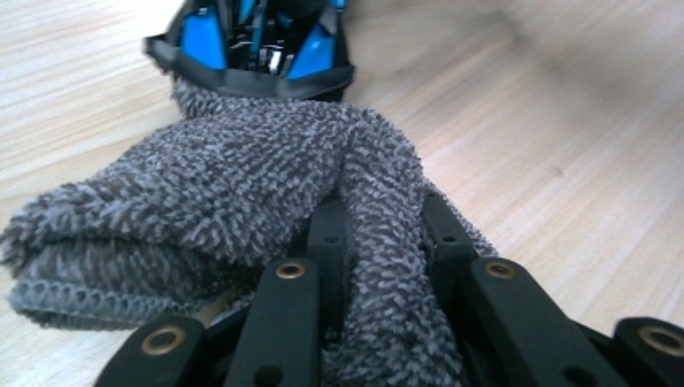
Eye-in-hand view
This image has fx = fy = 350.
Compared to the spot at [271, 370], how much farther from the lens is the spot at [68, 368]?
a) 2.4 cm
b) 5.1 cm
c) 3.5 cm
b
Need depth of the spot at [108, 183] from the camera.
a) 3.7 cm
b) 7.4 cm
b
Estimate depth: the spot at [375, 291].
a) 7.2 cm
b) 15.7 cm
a
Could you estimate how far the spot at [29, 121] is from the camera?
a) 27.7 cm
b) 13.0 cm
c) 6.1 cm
b
